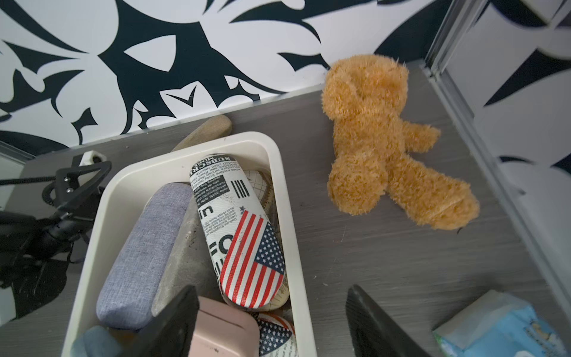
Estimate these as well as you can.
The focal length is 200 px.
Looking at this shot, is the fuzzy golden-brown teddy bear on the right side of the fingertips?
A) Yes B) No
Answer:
A
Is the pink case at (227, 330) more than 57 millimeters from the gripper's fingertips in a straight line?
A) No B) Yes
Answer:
B
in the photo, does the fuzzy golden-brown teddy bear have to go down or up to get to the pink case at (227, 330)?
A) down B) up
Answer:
A
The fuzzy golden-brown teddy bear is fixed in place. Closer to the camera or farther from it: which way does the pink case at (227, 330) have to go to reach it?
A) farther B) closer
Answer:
A
